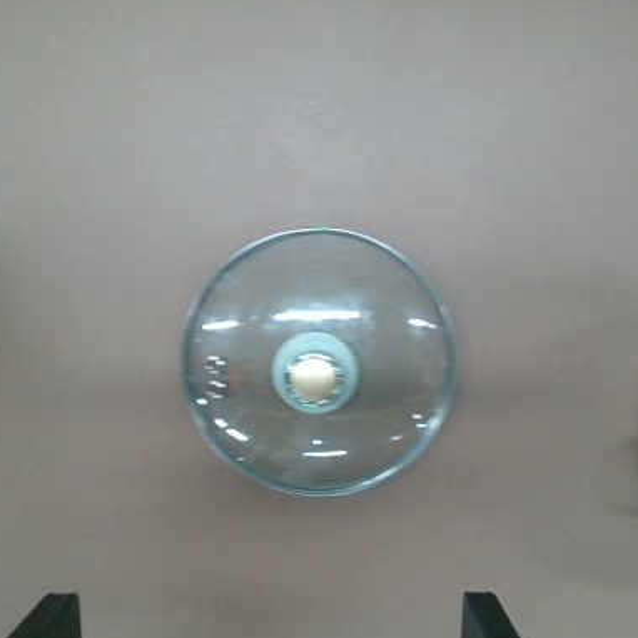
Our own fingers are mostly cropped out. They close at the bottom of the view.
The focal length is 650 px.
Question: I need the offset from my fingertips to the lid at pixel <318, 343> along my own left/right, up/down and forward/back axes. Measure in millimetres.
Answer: 13 right; 44 up; 410 forward

